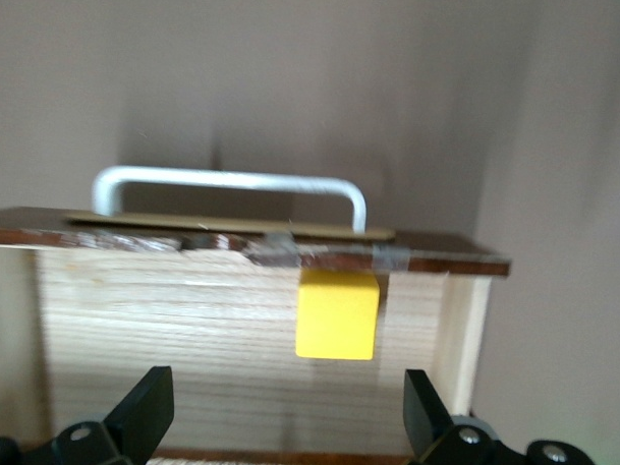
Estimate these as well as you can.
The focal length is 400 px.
Find the block and give the pixel. (Use "none" if it's out of view.)

(337, 313)

